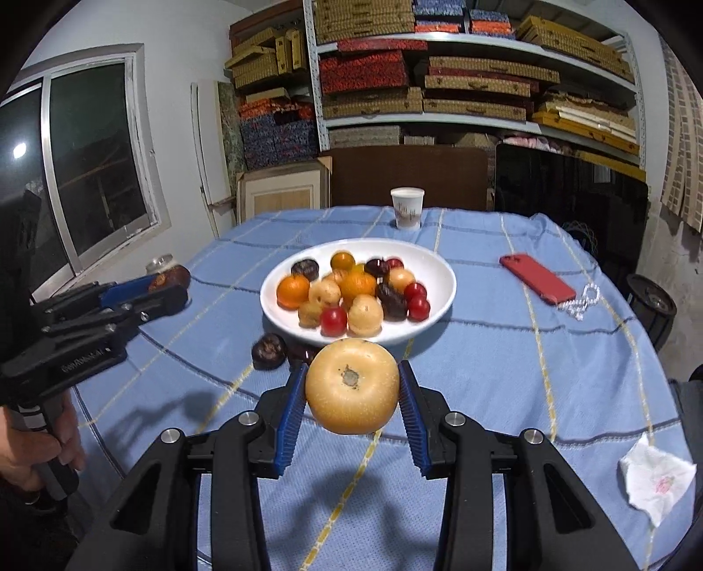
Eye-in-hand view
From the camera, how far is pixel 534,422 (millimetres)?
I'd estimate 180 millimetres.
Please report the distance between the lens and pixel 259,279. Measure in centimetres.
The depth is 44.9 centimetres.
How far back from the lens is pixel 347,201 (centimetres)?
Around 140.7 centimetres.
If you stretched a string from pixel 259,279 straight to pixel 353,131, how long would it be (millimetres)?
Somewhere around 1207 millimetres.
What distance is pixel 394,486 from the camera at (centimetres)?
That's 16.6 centimetres.
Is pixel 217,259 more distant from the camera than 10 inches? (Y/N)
Y
